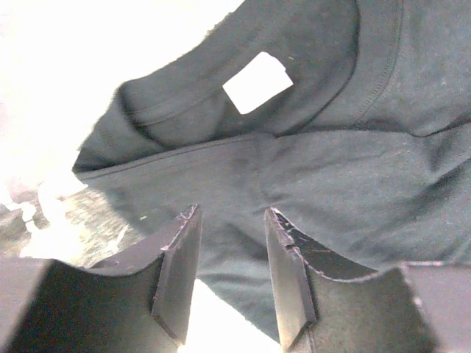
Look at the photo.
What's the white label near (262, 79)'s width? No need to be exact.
1 inch
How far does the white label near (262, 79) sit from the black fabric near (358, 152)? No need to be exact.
3 inches
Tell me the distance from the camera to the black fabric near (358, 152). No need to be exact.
7 inches
